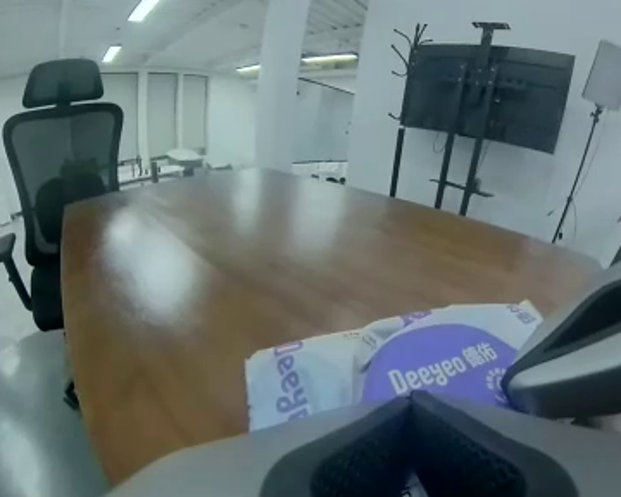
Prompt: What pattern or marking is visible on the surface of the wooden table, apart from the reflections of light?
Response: Brown wood grain

Prompt: is pixel x=233, y=80 behind the spot near x=447, y=359 depth-wise
Response: Yes

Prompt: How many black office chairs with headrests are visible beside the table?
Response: There is one black office chair with a headrest.

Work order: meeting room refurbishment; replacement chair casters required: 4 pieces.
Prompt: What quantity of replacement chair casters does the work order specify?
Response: 4 pieces

Prompt: Estimate depth: the stand near x=487, y=88.
Response: 4.0 feet

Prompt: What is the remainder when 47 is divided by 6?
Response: The remainder is 5.

Prompt: Which is nearer to us in this shot, pixel x=325, y=373 or pixel x=228, y=111?
Response: Pixel x=325, y=373

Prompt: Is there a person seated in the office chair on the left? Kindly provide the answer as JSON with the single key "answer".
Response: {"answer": "no"}

